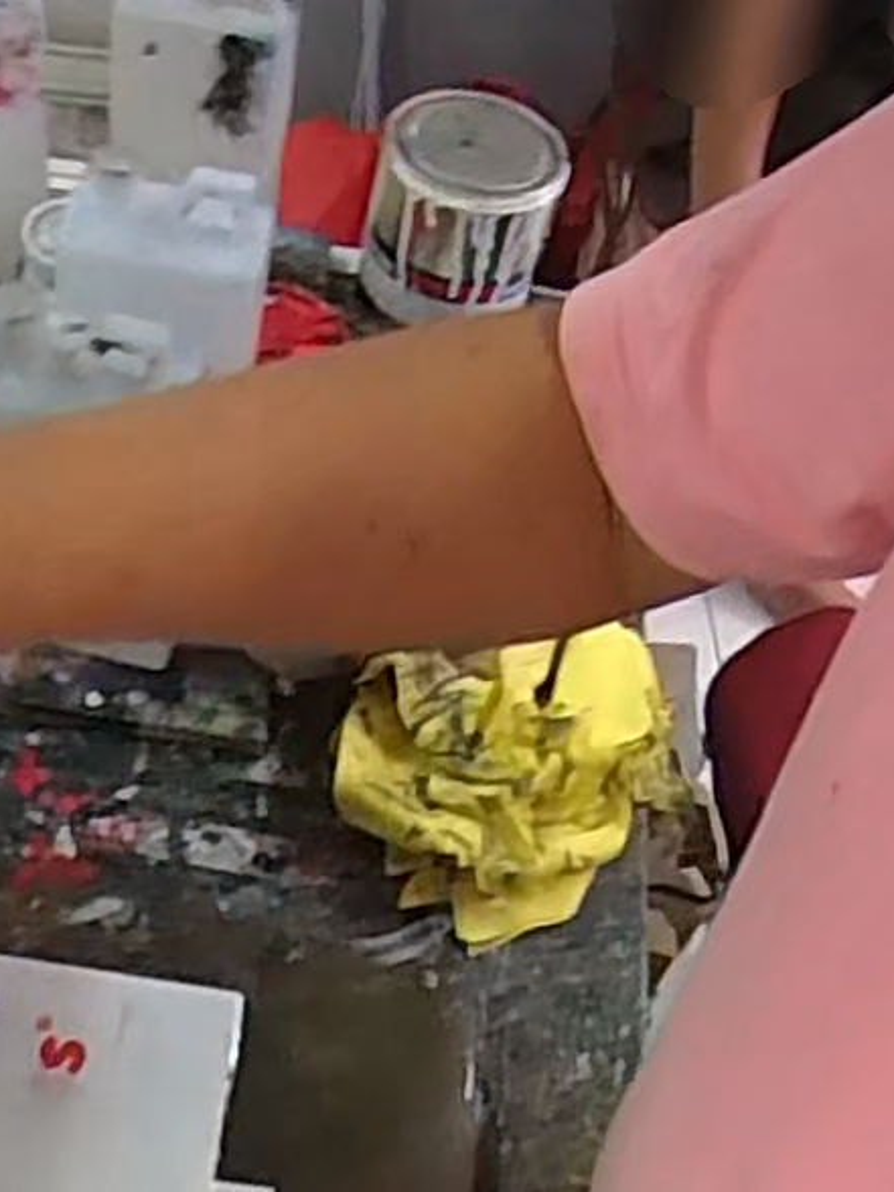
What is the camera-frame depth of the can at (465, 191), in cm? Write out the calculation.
Opposite edges: (465, 87), (465, 312)
Actual size parallel to the image plane ≈ 13.6 cm
Apparent size = 312 - 87 = 225 px
Focal length ≈ 1430 px
Depth = focal length · actual size / apparent size = 1430 · 13.6 / 225 = 86.4 cm
